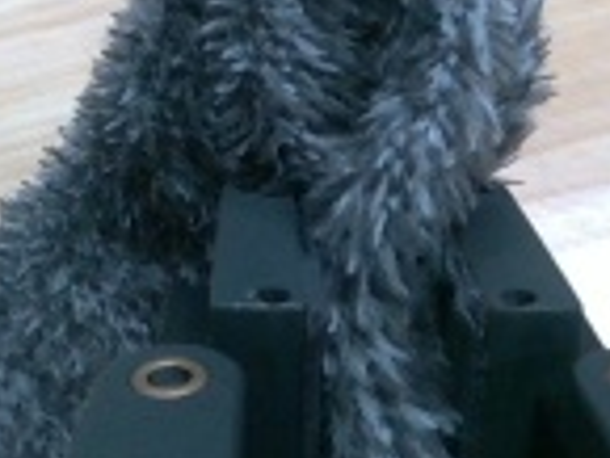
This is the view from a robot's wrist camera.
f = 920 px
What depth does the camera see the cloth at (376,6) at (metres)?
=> 0.102 m
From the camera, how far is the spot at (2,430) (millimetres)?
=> 117 mm
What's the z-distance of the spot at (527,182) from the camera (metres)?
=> 0.203 m
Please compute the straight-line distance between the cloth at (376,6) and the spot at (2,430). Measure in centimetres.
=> 7.1 cm
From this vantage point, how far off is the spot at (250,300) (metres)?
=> 0.084 m
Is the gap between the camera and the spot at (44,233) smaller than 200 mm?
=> yes
